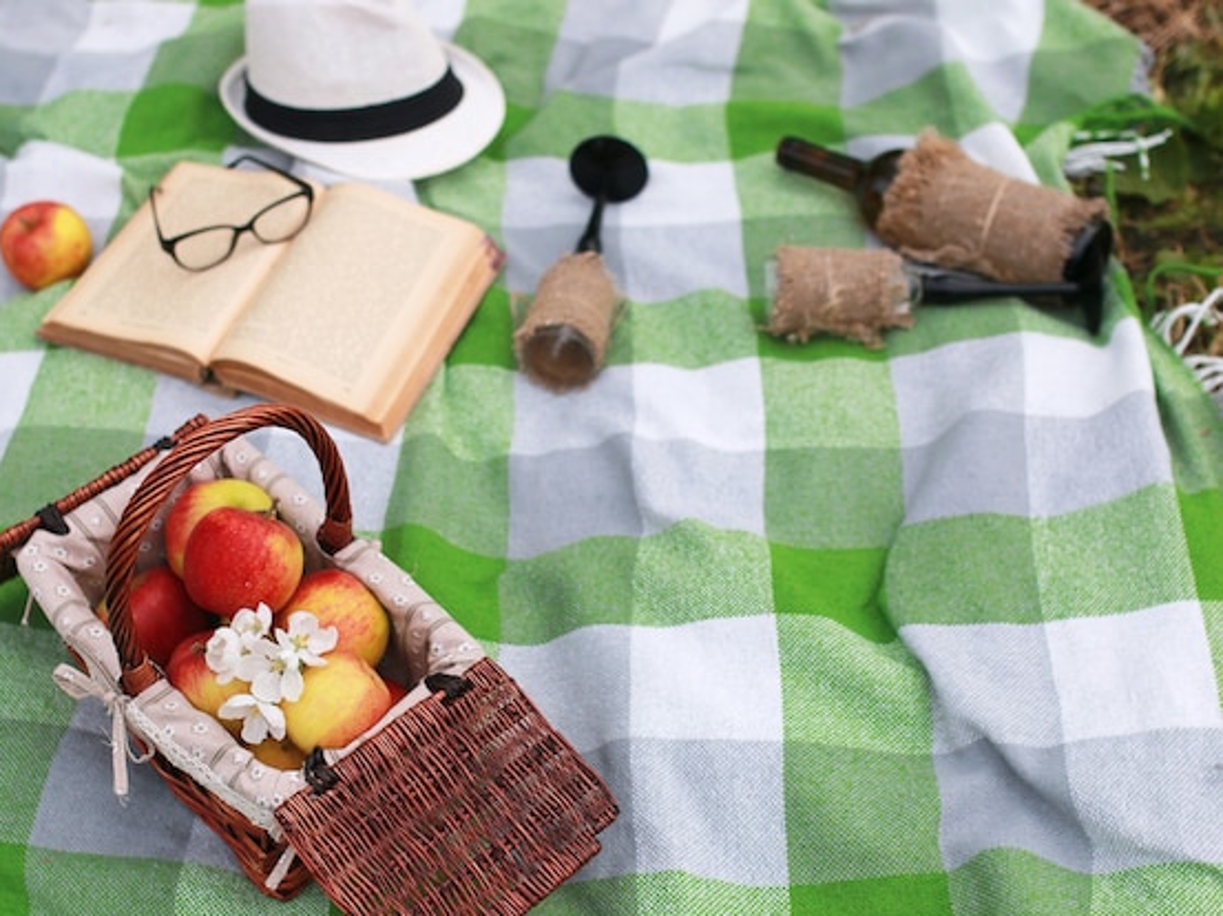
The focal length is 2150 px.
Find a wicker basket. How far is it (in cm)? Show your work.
Location: (350, 804)
Opposite edges: (58, 503), (553, 888)
Size in the image = sqrt((553 - 58)^2 + (888 - 503)^2) = 627 px
True size ≈ 35.9 cm
Depth = focal length * true size / size in the image = 2150 * 35.9 / 627 = 123.1 cm
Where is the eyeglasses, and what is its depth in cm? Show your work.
Location: (228, 233)
Opposite edges: (166, 251), (312, 198)
Size in the image = sqrt((312 - 166)^2 + (251 - 198)^2) = 155 px
True size ≈ 11.6 cm
Depth = focal length * true size / size in the image = 2150 * 11.6 / 155 = 160.9 cm
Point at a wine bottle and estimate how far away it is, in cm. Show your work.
Location: (967, 229)
Opposite edges: (777, 153), (1109, 255)
Size in the image = sqrt((1109 - 777)^2 + (255 - 153)^2) = 347 px
True size ≈ 25.8 cm
Depth = focal length * true size / size in the image = 2150 * 25.8 / 347 = 159.9 cm
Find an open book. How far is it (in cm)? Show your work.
Location: (286, 295)
Opposite edges: (69, 290), (481, 299)
Size in the image = sqrt((481 - 69)^2 + (299 - 290)^2) = 412 px
True size ≈ 29.9 cm
Depth = focal length * true size / size in the image = 2150 * 29.9 / 412 = 156.0 cm
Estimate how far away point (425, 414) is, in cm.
154.0
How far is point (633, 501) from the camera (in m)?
1.491
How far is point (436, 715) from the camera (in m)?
1.234
